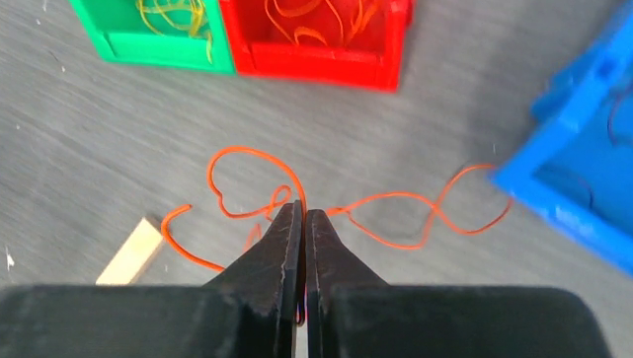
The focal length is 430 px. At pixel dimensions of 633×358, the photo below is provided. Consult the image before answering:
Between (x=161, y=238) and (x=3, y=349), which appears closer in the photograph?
(x=3, y=349)

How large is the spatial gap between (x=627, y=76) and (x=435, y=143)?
0.439 feet

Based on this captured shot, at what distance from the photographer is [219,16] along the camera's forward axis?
11.10 inches

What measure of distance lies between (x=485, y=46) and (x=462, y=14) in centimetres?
3.0

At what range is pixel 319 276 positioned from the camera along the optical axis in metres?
0.084

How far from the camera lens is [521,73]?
1.001 feet

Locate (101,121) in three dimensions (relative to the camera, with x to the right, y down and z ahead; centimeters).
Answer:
(-19.4, -5.2, 38.0)

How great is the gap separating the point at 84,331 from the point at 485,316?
0.031 meters

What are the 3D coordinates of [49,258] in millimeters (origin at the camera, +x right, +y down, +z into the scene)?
(-247, 74, 391)

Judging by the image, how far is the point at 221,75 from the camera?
1.164ft

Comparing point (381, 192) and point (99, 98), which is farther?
point (99, 98)

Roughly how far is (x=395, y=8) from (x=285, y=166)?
0.487ft

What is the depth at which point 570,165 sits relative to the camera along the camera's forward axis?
29.6 cm

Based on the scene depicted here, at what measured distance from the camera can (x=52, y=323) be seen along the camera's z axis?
0.107 feet

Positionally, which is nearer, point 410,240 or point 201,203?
point 410,240

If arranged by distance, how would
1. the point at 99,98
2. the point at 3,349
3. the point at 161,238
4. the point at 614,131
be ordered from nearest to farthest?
the point at 3,349, the point at 614,131, the point at 161,238, the point at 99,98

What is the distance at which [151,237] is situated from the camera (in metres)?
0.353

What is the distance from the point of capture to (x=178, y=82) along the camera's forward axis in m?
0.364

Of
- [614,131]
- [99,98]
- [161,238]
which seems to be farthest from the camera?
[99,98]

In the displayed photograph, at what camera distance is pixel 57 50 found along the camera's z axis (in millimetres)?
390

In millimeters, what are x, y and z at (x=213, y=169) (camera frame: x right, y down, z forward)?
(-86, -8, 356)

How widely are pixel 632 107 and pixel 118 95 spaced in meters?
0.401

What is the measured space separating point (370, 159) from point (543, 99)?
12.4 centimetres
